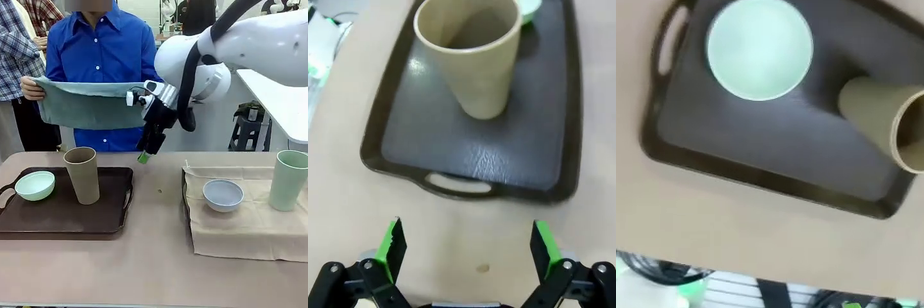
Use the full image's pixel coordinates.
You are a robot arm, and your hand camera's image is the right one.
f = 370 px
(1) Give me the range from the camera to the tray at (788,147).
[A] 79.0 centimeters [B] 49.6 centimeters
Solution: B
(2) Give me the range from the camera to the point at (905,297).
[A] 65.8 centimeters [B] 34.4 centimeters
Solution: A
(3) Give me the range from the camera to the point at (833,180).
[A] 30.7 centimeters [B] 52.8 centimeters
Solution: B
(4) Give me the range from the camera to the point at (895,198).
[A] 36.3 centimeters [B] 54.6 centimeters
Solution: B
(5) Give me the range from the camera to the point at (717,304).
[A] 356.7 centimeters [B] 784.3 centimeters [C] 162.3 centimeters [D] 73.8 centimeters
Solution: D
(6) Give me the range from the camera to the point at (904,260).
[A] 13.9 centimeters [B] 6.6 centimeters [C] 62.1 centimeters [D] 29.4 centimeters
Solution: C
